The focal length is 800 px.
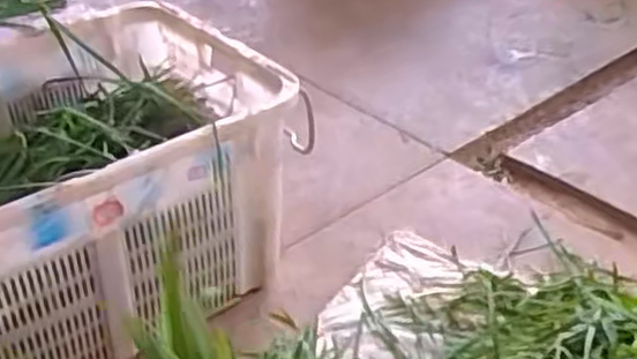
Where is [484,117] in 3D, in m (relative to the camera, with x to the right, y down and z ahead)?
(0.356, -0.135, 1.789)

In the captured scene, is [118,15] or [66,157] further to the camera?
[118,15]

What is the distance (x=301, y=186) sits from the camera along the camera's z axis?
1.533 metres

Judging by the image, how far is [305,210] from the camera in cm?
146.9

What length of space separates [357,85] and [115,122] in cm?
81.7

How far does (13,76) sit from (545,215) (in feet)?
3.193

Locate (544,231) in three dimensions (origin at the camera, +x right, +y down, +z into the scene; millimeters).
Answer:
(396, 92, 1467)

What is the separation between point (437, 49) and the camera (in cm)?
207.8

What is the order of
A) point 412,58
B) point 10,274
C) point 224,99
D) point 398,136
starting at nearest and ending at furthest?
point 10,274, point 224,99, point 398,136, point 412,58

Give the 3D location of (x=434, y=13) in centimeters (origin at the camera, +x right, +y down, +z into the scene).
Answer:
(32.2, -46.6, 230.2)

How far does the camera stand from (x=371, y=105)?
184.8 centimetres

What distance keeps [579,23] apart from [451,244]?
1.067 m

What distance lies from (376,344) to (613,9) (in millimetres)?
1444

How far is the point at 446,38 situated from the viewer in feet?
6.948

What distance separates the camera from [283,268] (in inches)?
53.36

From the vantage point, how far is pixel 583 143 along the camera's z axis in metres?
1.718

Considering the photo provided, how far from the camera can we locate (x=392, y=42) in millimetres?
2144

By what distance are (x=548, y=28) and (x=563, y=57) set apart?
19.5cm

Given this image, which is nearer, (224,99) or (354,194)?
(224,99)

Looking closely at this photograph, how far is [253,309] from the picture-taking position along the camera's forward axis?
4.347ft

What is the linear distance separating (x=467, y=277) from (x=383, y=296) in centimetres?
14.8

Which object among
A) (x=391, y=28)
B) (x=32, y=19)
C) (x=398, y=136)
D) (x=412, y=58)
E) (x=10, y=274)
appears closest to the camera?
(x=10, y=274)

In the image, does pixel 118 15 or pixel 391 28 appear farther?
pixel 391 28
